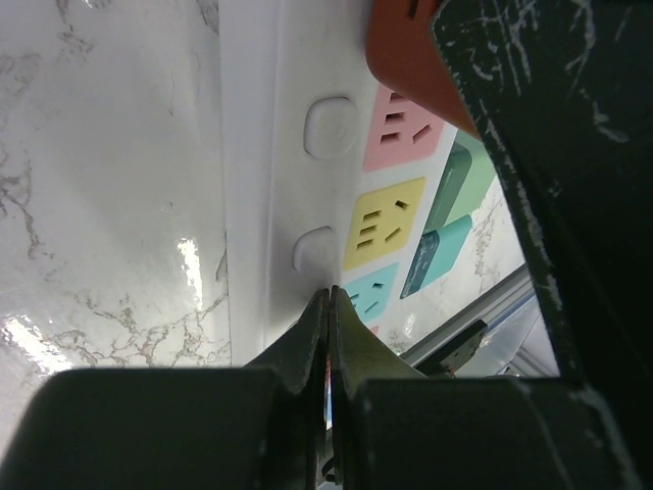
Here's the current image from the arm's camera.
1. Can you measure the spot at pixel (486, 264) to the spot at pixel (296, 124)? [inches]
11.3 inches
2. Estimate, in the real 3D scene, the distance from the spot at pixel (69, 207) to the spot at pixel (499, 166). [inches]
4.2 inches
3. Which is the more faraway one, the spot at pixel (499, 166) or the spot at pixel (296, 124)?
the spot at pixel (296, 124)
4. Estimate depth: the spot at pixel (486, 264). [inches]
13.5 inches
